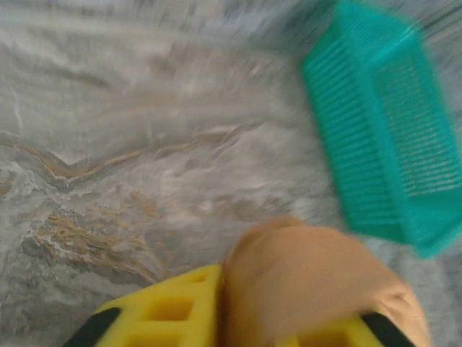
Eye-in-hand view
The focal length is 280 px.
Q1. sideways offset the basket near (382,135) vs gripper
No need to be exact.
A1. right by 17 cm

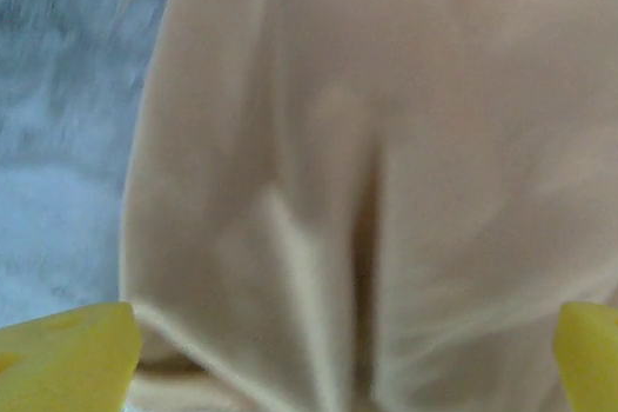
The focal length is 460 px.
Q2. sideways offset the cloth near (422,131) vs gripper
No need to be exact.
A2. right by 2 cm

